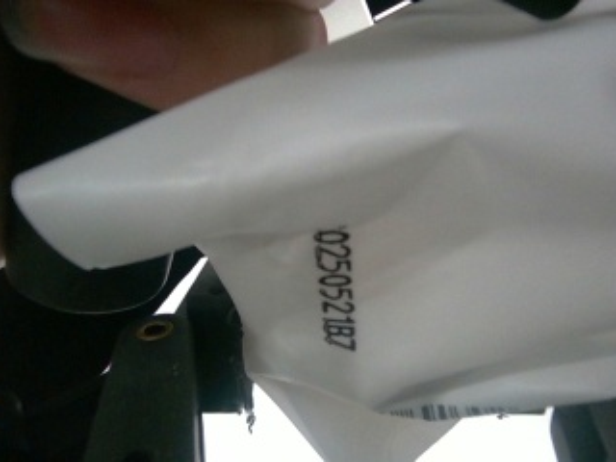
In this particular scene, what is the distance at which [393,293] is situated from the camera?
60mm

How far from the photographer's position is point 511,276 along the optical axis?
0.175 ft

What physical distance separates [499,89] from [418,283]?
0.088 ft

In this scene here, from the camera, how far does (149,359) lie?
72 millimetres

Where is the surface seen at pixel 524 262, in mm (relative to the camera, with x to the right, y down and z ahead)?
(28, 4, 52)

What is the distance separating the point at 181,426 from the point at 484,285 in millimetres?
46

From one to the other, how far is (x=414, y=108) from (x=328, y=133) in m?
0.010

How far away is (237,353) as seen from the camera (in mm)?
81

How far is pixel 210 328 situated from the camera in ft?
0.276

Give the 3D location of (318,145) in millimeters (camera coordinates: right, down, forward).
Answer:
(1, -10, 49)

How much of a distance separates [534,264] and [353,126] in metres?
0.029

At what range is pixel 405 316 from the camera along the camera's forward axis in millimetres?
61

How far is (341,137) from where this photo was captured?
4.8 cm

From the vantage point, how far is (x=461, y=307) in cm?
5.7

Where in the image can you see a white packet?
(491, 214)
